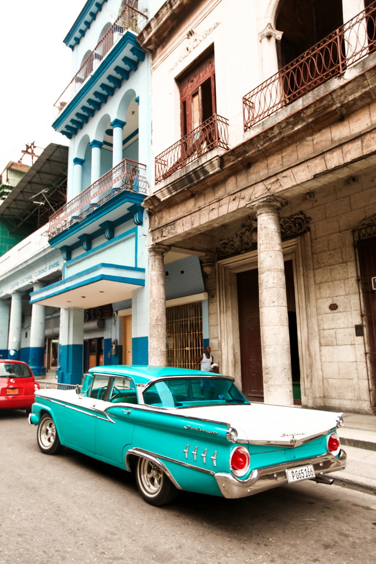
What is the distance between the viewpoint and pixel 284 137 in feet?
25.7

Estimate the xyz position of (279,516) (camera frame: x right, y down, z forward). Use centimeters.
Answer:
(90, 230, 398)

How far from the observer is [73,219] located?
15711mm

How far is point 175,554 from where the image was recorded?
10.4 feet

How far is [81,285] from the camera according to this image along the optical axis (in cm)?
1196

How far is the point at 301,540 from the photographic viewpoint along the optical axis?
11.3ft

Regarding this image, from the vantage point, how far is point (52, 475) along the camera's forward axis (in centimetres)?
526

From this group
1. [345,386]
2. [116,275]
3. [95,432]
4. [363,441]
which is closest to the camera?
[95,432]

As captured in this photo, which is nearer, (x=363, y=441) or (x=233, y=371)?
(x=363, y=441)

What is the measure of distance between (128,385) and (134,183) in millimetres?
8805

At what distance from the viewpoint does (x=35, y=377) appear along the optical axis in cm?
1998

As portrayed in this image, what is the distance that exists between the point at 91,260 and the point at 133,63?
710cm

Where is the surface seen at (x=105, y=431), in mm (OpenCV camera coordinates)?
(-1014, 1841, 4996)

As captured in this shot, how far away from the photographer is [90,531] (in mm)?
3580

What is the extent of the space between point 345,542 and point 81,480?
10.3ft

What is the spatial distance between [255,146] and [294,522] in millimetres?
6792

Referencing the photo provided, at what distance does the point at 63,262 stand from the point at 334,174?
13479mm

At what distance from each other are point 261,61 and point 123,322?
37.3 ft

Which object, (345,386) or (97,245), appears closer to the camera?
(345,386)

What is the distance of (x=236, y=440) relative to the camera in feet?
11.2

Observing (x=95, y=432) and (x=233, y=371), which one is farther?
(x=233, y=371)

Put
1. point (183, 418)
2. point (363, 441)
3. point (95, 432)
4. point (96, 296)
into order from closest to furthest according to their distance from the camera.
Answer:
point (183, 418)
point (95, 432)
point (363, 441)
point (96, 296)

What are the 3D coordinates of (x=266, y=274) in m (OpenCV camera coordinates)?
(1.55, -0.16, 8.03)
